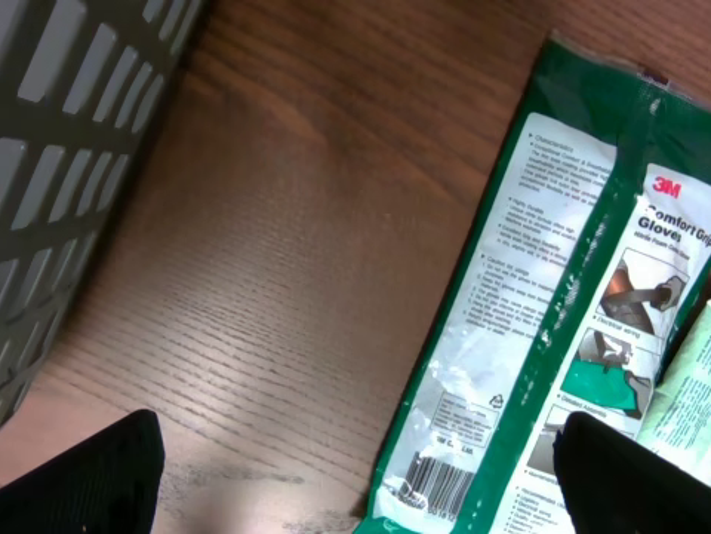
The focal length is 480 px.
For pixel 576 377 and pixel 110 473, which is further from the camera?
pixel 576 377

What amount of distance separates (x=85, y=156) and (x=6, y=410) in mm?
129

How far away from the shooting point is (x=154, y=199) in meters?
0.26

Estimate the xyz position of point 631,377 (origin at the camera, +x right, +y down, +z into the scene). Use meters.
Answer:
(0.153, 0.061, 0.264)

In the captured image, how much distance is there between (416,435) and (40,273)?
20.0cm

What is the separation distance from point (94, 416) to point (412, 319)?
187 mm

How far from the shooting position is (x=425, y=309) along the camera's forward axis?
273 millimetres

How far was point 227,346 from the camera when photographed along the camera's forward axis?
268 mm

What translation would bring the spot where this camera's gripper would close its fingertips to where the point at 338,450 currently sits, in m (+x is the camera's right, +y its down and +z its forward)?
(-0.009, 0.073, 0.185)

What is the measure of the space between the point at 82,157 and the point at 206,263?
0.361ft

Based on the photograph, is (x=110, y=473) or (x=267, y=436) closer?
(x=110, y=473)

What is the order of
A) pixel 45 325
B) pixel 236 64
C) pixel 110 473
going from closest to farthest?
pixel 110 473 → pixel 45 325 → pixel 236 64

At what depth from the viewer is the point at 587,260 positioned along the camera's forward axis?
260 mm

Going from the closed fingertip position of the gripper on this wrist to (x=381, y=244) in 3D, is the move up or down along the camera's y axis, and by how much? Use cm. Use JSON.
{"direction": "up", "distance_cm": 4.7}

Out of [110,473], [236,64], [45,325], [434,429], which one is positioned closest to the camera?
[110,473]

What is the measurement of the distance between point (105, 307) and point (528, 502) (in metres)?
0.26

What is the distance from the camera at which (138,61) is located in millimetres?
165

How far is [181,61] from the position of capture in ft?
0.81

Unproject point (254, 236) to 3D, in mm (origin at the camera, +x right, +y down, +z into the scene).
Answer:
(-55, -16, 261)

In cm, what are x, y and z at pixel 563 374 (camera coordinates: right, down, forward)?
(11.6, 6.0, 26.7)

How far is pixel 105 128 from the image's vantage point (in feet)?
0.54

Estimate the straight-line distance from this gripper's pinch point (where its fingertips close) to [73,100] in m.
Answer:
0.12

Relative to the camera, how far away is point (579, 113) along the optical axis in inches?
10.02

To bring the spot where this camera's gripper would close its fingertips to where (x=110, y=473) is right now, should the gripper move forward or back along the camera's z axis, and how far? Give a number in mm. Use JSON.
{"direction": "back", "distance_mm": 18}

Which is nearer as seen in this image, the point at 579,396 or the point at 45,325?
the point at 45,325

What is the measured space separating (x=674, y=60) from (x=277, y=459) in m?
0.32

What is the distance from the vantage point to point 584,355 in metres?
0.27
